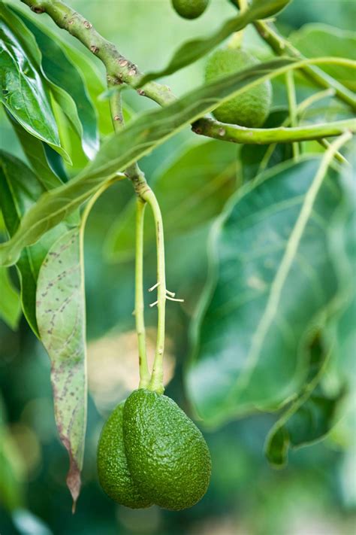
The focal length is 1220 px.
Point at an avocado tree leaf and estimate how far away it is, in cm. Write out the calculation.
Location: (65, 345)
Opposite edges: (61, 237), (74, 506)
Size in pixels = sqrt((74 - 61)^2 + (506 - 237)^2) = 269 px
True size ≈ 15.9 cm
Depth = focal length * true size / size in pixels = 1220 * 15.9 / 269 = 72.1 cm
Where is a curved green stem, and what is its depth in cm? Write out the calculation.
Location: (161, 293)
Opposite edges: (149, 188), (161, 393)
Size in pixels = sqrt((161 - 149)^2 + (393 - 188)^2) = 205 px
True size ≈ 11.4 cm
Depth = focal length * true size / size in pixels = 1220 * 11.4 / 205 = 67.8 cm
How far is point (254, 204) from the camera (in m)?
0.83
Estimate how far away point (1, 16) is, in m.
0.77
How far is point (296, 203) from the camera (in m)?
0.84
